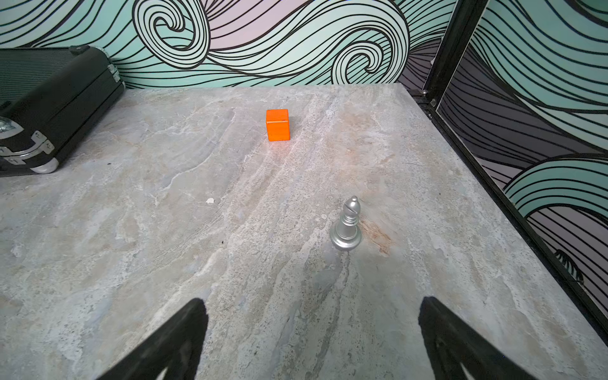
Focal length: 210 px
Q1. Question for the scene: gripper goes 11 cm ahead in its facing direction — is the small orange cube located at [277, 116] still beyond it? (Y/N)
A1. Y

Q2. Would moving the gripper 30 cm in its pointing direction leave it still before the black briefcase located at [60, 86]? (Y/N)
A2. N

Q3. left/right distance from the fingertips to the small orange cube located at [277, 116]
A3. Just about 4.5 cm left.

Q4. Which way must you shift to be aligned with the black briefcase located at [60, 86]: left or right?
A4. Should be left.

Q5. Find how much the black briefcase located at [60, 86] is above or below the end effector axis, per the wrist camera.
A5. Nudge it 7.4 cm up.

